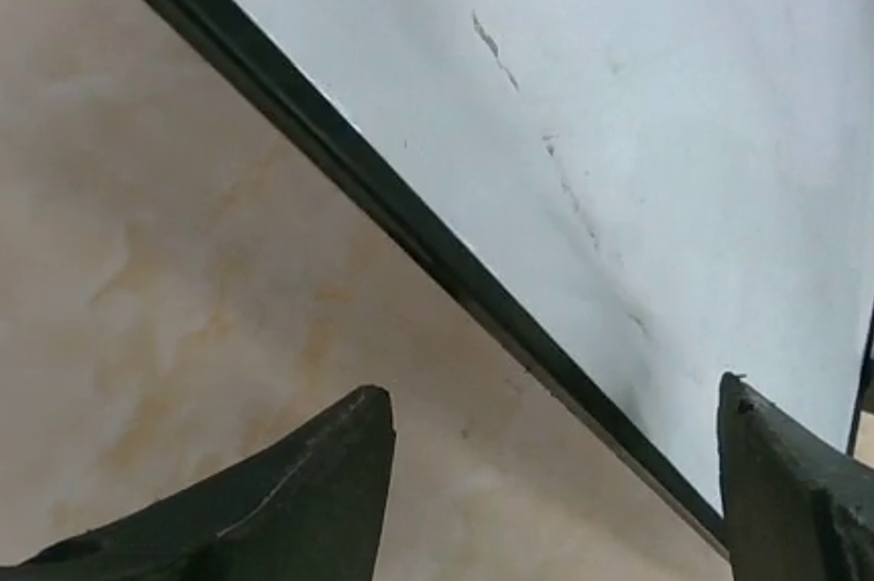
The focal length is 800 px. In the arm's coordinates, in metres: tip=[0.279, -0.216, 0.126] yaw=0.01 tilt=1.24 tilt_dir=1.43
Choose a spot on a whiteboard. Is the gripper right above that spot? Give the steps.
Whiteboard: pixel (622, 35)
Where the gripper would land: (549, 404)
Offset right in the image ≈ 0.007 m
Offset up in the image ≈ 0.070 m
Image right, in the arm's axes = (cos(yaw), sin(yaw)) = (cos(0.01), sin(0.01)) = (1.000, 0.010)
Image up, in the arm's axes = (-sin(yaw), cos(yaw)) = (-0.010, 1.000)
Move = offset right × image right + offset up × image up = 0.007 × (1.000, 0.010) + 0.070 × (-0.010, 1.000) = (0.006, 0.070) m
Goal = tip + move = (0.279, -0.216) + (0.006, 0.070) = (0.285, -0.146) m
Distance to move = √(0.006² + 0.070²) = 0.070 m
Lined up (within 0.02 m)? 0.070 ≥ 0.02, so no
